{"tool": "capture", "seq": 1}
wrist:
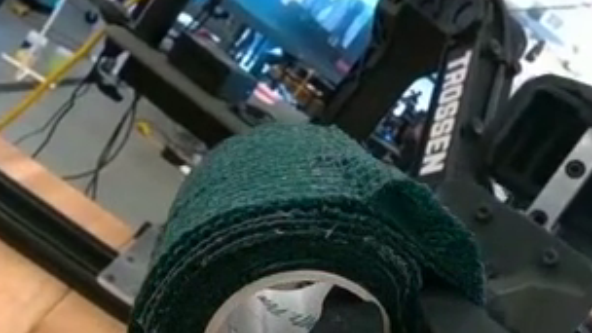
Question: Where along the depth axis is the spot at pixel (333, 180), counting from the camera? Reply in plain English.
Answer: Its depth is about 103 mm.

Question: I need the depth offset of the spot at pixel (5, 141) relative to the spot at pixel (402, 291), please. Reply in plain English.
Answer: The spot at pixel (5, 141) is farther by 644 mm.

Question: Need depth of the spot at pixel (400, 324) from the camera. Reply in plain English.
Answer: About 90 mm.

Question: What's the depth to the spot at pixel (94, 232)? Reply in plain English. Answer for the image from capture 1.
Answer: Maybe 675 mm.

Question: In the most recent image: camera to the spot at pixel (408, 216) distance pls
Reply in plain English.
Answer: Roughly 98 mm.

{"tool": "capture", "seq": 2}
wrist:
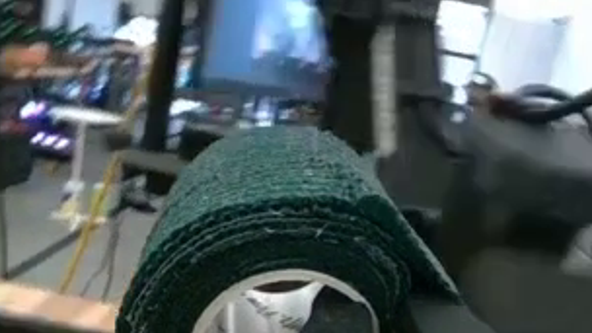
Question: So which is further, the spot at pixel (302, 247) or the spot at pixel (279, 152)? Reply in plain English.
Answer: The farther one is the spot at pixel (279, 152).

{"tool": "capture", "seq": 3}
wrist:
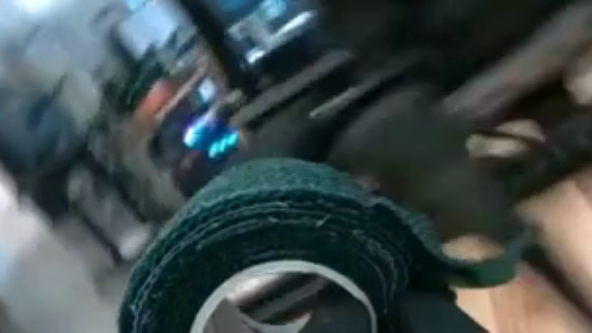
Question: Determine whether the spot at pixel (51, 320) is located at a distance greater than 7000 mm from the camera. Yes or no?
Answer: no

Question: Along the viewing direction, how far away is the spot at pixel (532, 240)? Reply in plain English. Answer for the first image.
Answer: 206 mm.

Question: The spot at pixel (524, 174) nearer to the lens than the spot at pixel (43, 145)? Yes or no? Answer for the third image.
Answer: yes

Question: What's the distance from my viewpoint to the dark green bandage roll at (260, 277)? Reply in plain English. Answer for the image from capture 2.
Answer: Approximately 96 mm.

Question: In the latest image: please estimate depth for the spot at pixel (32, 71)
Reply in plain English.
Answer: About 4266 mm from the camera.

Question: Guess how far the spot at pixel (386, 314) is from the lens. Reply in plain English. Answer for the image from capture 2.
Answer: Depth: 90 mm.

